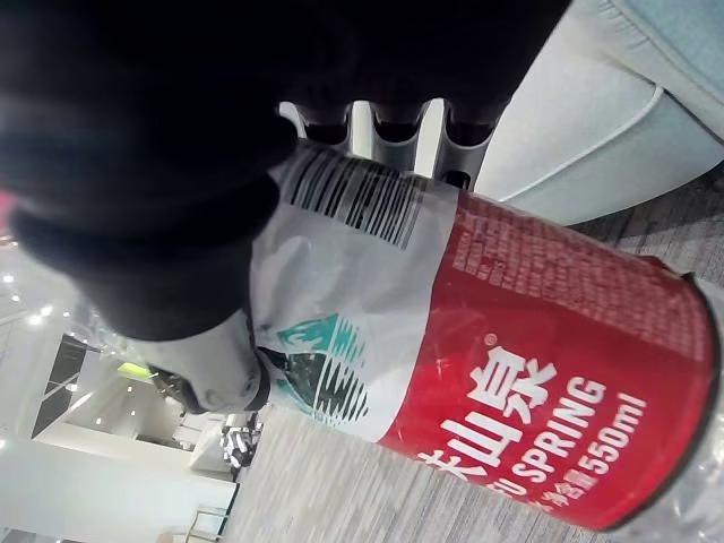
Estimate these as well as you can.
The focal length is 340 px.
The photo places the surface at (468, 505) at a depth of 776 millimetres.
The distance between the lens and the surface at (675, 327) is 77 millimetres.
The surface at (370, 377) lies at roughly 78 millimetres from the camera.
